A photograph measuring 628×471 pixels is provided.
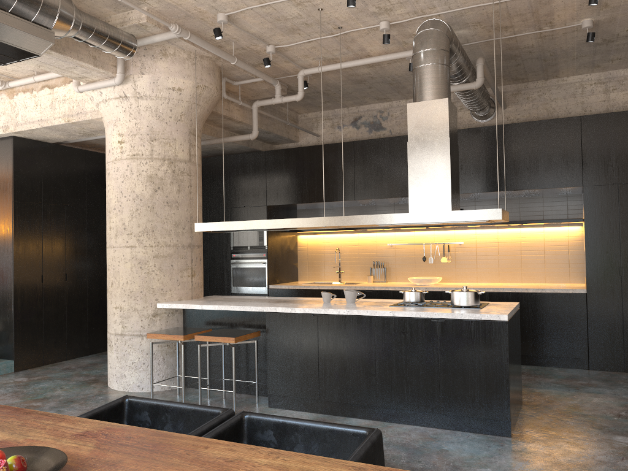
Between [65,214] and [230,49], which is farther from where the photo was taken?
[65,214]

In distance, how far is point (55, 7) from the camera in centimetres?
413

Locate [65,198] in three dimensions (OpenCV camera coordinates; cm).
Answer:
(-350, -52, 767)

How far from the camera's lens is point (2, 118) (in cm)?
685

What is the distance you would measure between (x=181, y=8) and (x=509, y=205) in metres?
5.13

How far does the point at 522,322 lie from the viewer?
265 inches

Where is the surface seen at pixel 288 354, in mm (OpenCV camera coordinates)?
(-236, 1100, 5040)

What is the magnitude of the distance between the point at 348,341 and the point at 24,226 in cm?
479

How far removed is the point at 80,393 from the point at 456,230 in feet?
17.9

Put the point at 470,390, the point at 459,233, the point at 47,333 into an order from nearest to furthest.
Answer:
1. the point at 470,390
2. the point at 47,333
3. the point at 459,233

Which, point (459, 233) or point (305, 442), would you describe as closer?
point (305, 442)

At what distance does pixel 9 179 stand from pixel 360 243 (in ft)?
16.6

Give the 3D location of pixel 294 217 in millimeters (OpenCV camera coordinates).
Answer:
(-336, -305, 9161)

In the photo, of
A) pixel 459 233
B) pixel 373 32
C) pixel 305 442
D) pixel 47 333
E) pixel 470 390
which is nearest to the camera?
pixel 305 442

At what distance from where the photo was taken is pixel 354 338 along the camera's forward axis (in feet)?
15.6

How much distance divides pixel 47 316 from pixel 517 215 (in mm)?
6649

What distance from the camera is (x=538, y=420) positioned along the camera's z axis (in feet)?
15.1

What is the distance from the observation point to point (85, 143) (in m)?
8.27

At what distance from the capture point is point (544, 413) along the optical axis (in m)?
4.79

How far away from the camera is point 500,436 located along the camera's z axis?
4227 mm

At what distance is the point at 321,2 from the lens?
5082 millimetres

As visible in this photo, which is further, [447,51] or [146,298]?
[146,298]

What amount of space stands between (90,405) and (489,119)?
6.33 m
